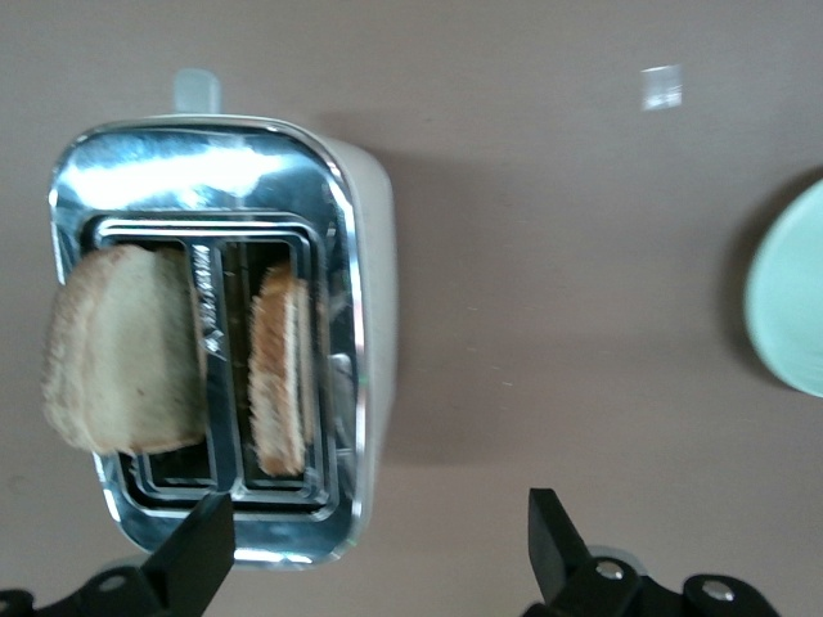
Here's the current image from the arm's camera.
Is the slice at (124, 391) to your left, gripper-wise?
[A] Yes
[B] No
A
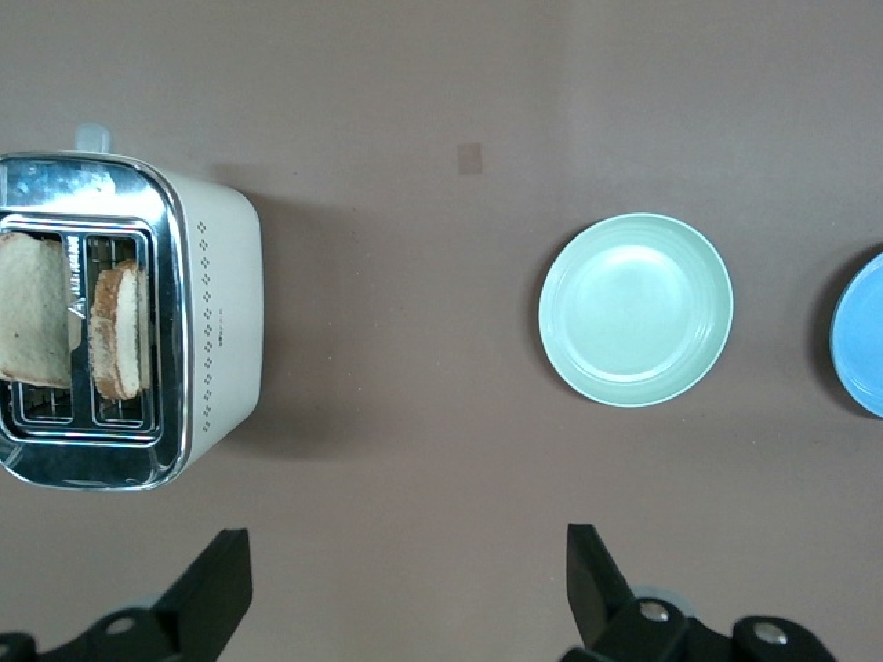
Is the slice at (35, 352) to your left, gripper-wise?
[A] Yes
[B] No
A
